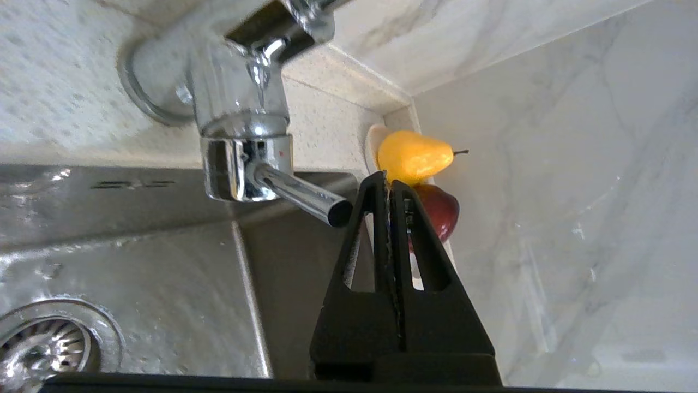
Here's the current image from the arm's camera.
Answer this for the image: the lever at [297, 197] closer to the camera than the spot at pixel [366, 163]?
Yes
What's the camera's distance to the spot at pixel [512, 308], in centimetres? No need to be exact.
47
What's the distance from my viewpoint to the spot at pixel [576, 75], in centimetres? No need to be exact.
44
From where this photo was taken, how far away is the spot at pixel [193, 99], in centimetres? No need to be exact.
18
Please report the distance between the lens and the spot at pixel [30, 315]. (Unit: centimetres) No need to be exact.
30
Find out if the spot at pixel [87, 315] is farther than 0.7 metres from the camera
No
